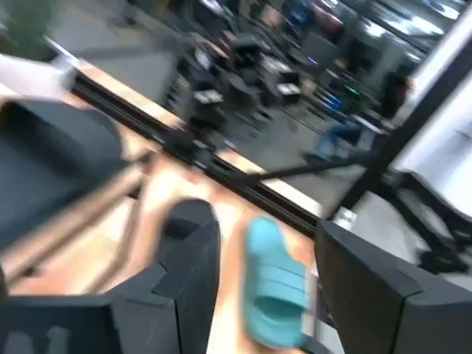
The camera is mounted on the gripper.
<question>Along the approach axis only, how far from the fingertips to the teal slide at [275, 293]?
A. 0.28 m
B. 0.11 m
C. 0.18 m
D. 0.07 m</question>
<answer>A.</answer>
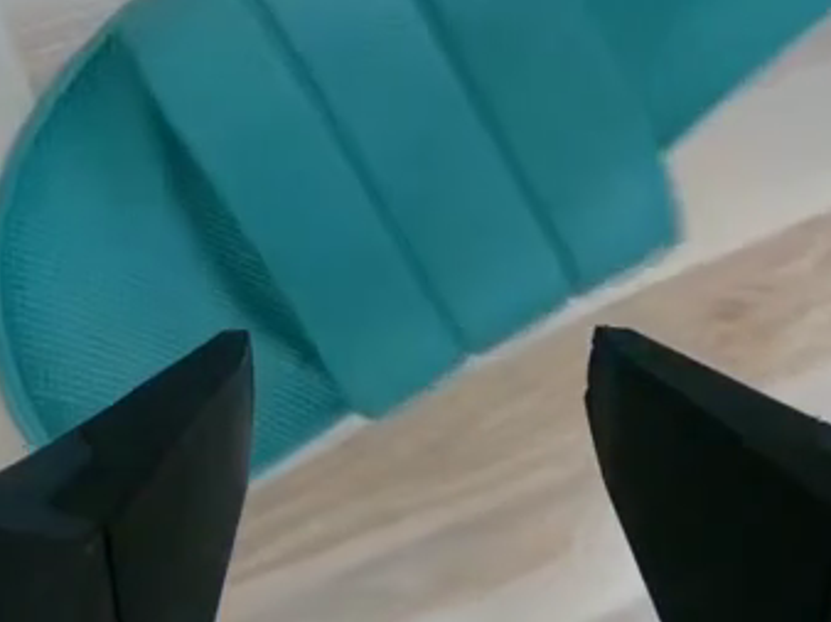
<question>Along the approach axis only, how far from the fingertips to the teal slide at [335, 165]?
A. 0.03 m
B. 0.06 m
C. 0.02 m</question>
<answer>B.</answer>
